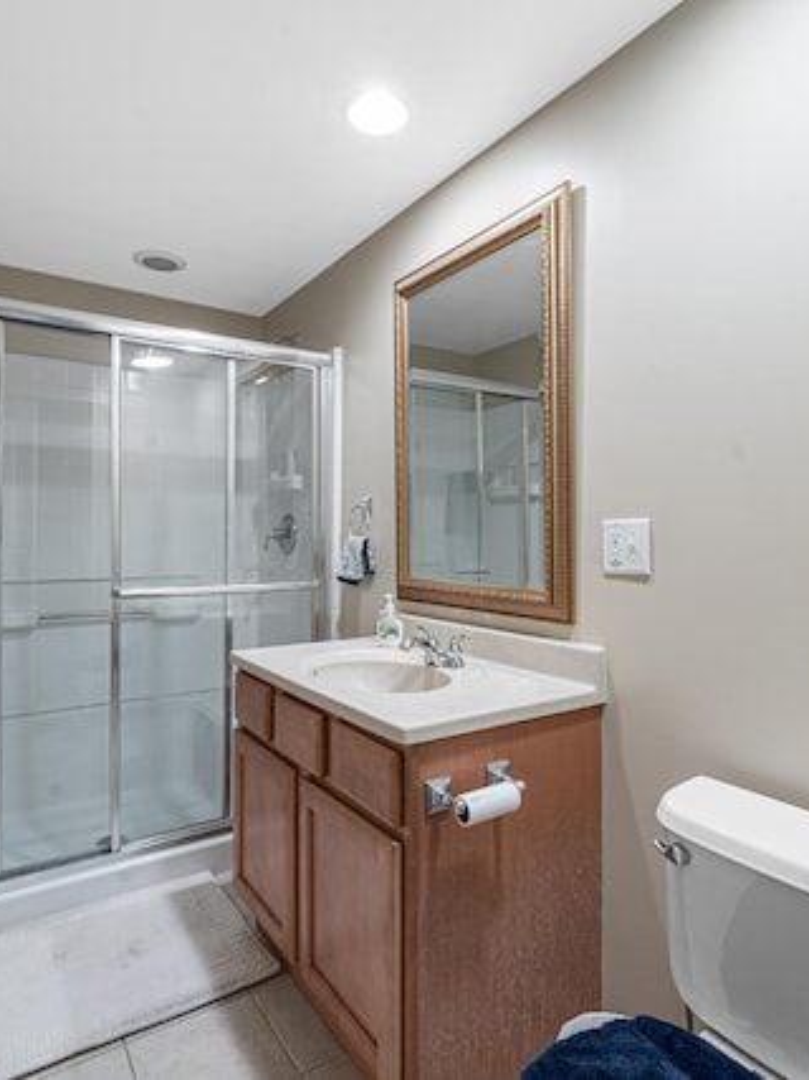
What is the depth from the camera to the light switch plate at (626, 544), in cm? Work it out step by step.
Opposite edges: (628, 517), (628, 577)
True size parallel to the image plane ~ 13.4 cm
Apparent size = 577 - 517 = 60 px
Focal length ~ 650 px
Depth = focal length * true size / apparent size = 650 * 13.4 / 60 = 145.2 cm
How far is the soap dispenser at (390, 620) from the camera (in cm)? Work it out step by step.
Opposite edges: (390, 593), (390, 644)
True size parallel to the image plane ~ 16.7 cm
Apparent size = 644 - 593 = 51 px
Depth = focal length * true size / apparent size = 650 * 16.7 / 51 = 212.8 cm
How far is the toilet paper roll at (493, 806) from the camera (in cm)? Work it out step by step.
Opposite edges: (453, 813), (524, 790)
True size parallel to the image plane ~ 13.9 cm
Apparent size = sqrt((524 - 453)**2 + (813 - 790)**2) = 75 px
Depth = focal length * true size / apparent size = 650 * 13.9 / 75 = 120.5 cm
